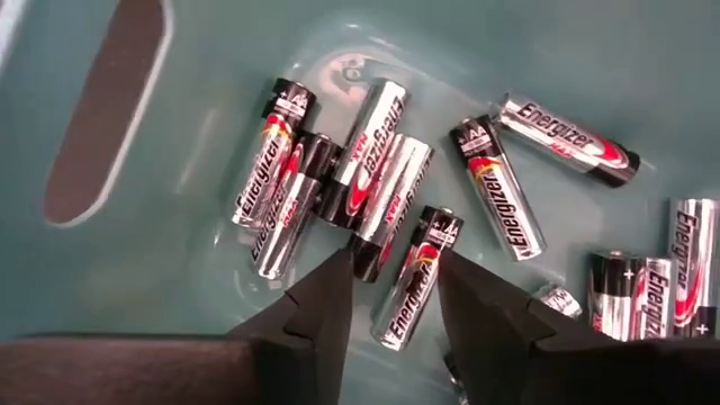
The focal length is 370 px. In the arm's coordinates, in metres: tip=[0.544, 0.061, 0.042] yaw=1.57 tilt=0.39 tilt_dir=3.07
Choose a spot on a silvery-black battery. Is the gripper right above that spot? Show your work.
Silvery-black battery: pixel (415, 279)
Where the gripper would land: (393, 265)
Offset right in the picture ≈ 0.007 m
Offset up in the picture ≈ -0.004 m
Picture right, in the arm's axes = (cos(yaw), sin(yaw)) = (cos(1.57), sin(1.57)) = (0.001, 1.000)
Picture up, in the arm's axes = (-sin(yaw), cos(yaw)) = (-1.000, 0.001)
Move = offset right · picture right + offset up · picture up = 0.007 · (0.001, 1.000) + (-0.004) · (-1.000, 0.001) = (0.004, 0.007) m
Goal = tip + move = (0.544, 0.061) + (0.004, 0.007) = (0.548, 0.068) m
Distance to move = √(0.004² + 0.007²) = 0.008 m
Lined up (within 0.02 m)? 0.008 < 0.02, so yes
